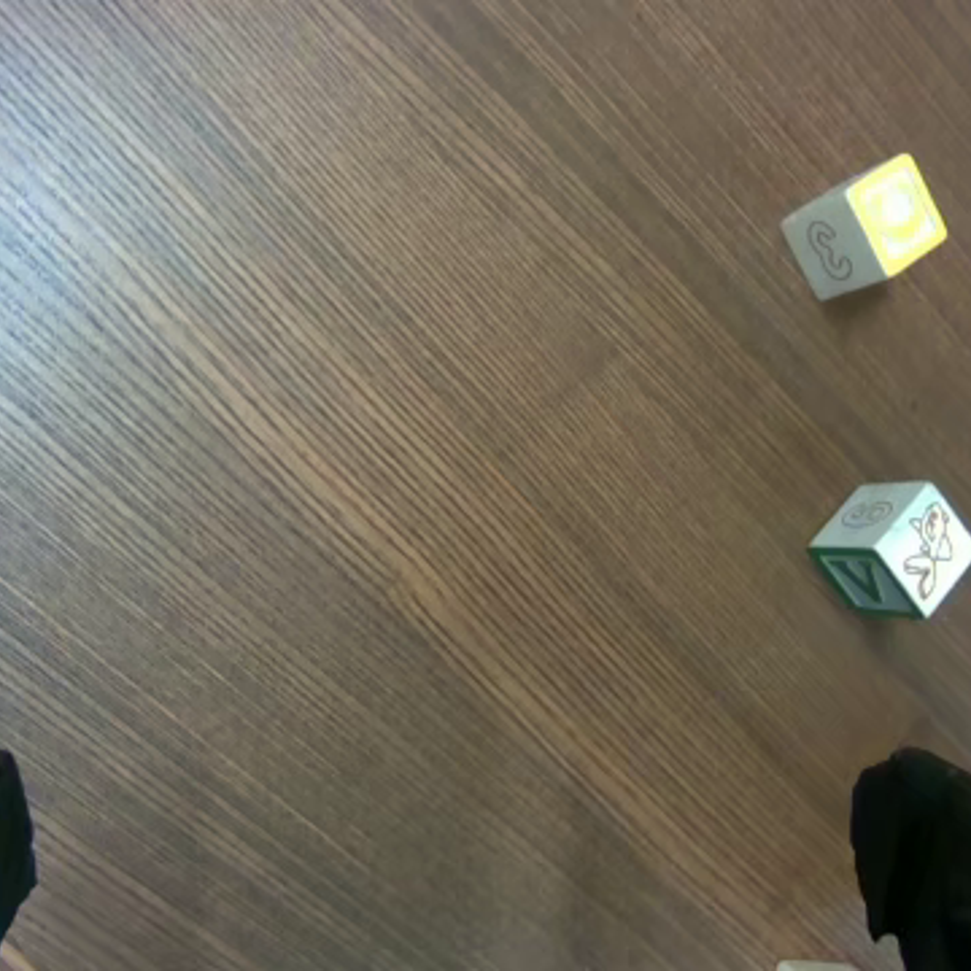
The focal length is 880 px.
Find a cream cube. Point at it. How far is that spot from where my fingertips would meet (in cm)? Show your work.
Where the fingertips would meet: at (447, 798), depth ≈ 9.5 cm
Cream cube: at (896, 548), depth ≈ 25.8 cm
Ahead = object depth - fingertip depth = 25.8 - 9.5 = 16.3 cm
Right of the fingertips ≈ 13.1 cm
Down from the fingertips ≈ -1.6 cm
Distance = √(ahead² + right² + down²) = √(16.3² + 13.1² + (-1.6)²) = 21.0 cm
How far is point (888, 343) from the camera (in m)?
0.300
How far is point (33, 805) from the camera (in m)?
0.209
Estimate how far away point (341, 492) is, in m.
0.237
